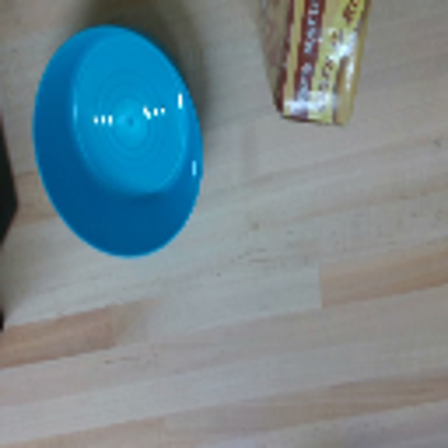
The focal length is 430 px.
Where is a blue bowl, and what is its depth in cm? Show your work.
Position in the image: (113, 141)
Edge pixels: (33, 140), (201, 140)
Span in the image = 201 - 33 = 168 px
True span ≈ 14.9 cm
Depth = focal length × true span / span in the image = 430 × 14.9 / 168 = 38.1 cm
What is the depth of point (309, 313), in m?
0.438
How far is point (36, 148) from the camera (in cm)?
38.3
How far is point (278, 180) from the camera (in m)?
0.401
